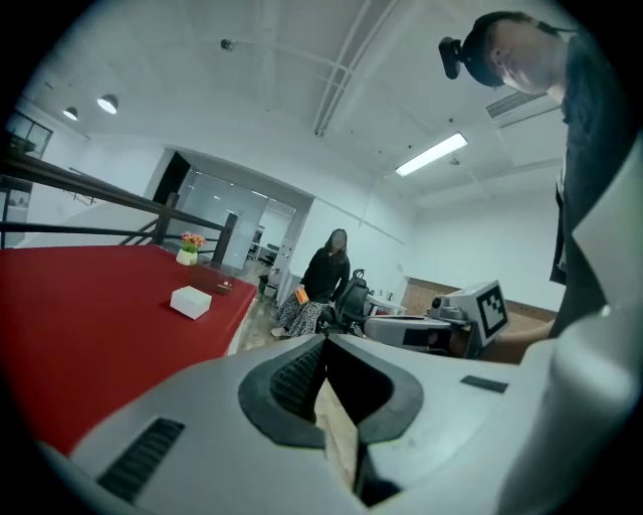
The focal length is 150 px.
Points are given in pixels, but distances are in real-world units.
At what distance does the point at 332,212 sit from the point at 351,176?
91.3cm

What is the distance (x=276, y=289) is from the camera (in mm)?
3157

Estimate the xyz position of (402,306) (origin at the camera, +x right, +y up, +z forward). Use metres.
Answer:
(1.826, -1.106, 3.182)

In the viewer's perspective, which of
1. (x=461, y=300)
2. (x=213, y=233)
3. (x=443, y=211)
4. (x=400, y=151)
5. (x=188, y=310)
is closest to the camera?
(x=461, y=300)

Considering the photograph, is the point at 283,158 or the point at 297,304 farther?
the point at 283,158

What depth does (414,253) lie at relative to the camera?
3.233 metres

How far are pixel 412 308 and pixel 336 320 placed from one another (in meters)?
2.069

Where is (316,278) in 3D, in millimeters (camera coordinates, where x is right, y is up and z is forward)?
(-73, -227, 1727)

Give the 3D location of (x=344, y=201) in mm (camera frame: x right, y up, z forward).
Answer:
(415, 1136, 2898)

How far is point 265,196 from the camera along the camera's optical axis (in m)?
4.250

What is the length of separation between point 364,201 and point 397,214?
918 millimetres

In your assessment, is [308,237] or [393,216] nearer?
[308,237]

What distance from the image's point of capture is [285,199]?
4062mm

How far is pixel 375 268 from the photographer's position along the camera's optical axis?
3.194 meters

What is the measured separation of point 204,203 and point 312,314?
4828mm

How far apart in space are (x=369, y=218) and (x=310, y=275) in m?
1.998

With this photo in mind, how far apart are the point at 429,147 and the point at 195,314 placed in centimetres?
265.6

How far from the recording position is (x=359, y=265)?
309.0cm

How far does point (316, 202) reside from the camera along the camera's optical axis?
279.2cm

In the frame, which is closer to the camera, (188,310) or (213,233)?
(188,310)

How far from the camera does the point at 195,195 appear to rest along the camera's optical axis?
3738mm

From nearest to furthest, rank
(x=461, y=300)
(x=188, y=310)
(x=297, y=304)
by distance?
(x=461, y=300) < (x=188, y=310) < (x=297, y=304)

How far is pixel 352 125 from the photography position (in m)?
2.192
